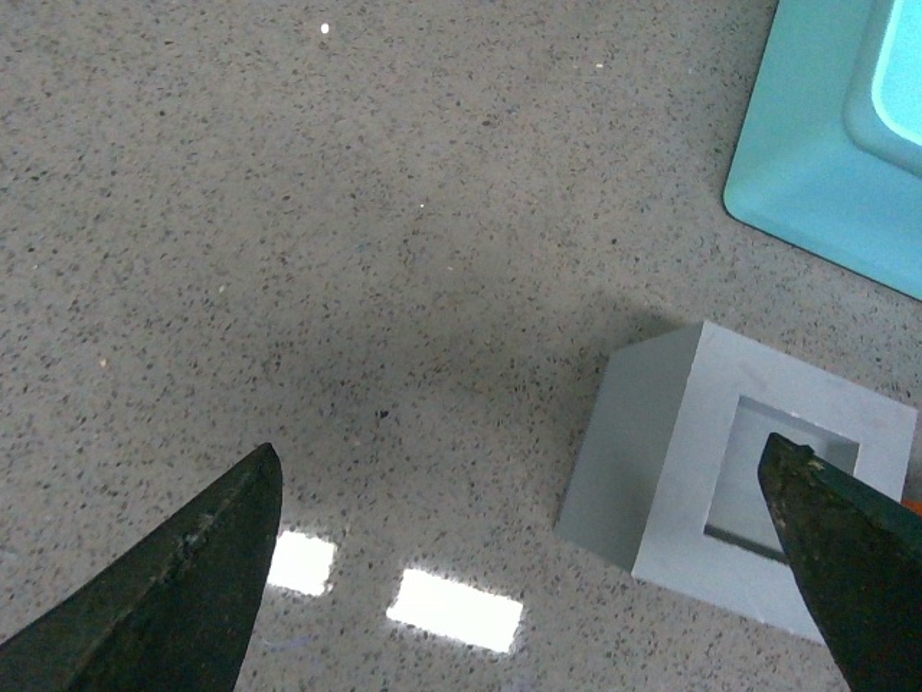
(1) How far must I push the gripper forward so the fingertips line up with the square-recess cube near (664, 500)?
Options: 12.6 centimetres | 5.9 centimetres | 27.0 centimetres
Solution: 5.9 centimetres
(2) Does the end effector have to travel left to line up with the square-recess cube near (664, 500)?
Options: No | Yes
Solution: No
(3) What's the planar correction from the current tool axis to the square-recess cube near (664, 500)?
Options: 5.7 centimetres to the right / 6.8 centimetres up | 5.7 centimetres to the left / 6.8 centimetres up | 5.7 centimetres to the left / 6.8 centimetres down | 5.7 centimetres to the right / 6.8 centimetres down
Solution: 5.7 centimetres to the right / 6.8 centimetres down
